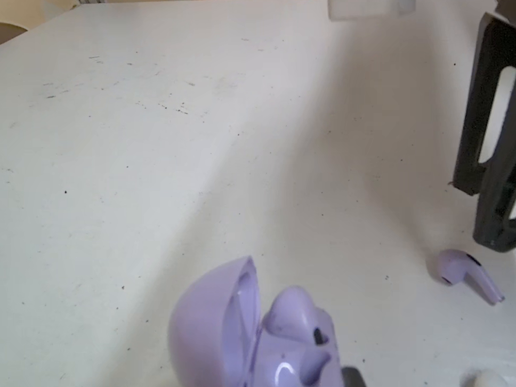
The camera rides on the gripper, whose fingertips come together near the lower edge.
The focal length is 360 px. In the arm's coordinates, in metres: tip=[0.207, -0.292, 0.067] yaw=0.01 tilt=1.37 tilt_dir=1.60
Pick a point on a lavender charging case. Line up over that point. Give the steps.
Lavender charging case: pixel (245, 362)
Where the gripper would land: (296, 386)
Error right in the picture ≈ -0.010 m
Error up in the picture ≈ -0.001 m
Picture right, in the arm's axes = (cos(yaw), sin(yaw)) = (cos(0.01), sin(0.01)) = (1.000, 0.010)
Picture up, in the arm's axes = (-sin(yaw), cos(yaw)) = (-0.010, 1.000)
Move = error right * picture right + error up * picture up = -0.010 * (1.000, 0.010) + (-0.001) * (-0.010, 1.000) = (-0.010, -0.001) m
Target = tip + move = (0.207, -0.292) + (-0.010, -0.001) = (0.197, -0.293) m
Length of the move = sqrt((-0.010)^2 + (-0.001)^2) = 0.010 m
Lined up to begin with (within 0.02 m)? 0.010 < 0.02, so yes
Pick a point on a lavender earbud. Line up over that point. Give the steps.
Lavender earbud: pixel (458, 266)
Where the gripper would land: (296, 386)
Error right in the picture ≈ 0.075 m
Error up in the picture ≈ 0.069 m
Picture right, in the arm's axes = (cos(yaw), sin(yaw)) = (cos(0.01), sin(0.01)) = (1.000, 0.010)
Picture up, in the arm's axes = (-sin(yaw), cos(yaw)) = (-0.010, 1.000)
Move = error right * picture right + error up * picture up = 0.075 * (1.000, 0.010) + 0.069 * (-0.010, 1.000) = (0.074, 0.070) m
Target = tip + move = (0.207, -0.292) + (0.074, 0.070) = (0.281, -0.222) m
Length of the move = sqrt(0.074^2 + 0.070^2) = 0.102 m
Lined up to begin with (within 0.02 m)? 0.102 >= 0.02, so no
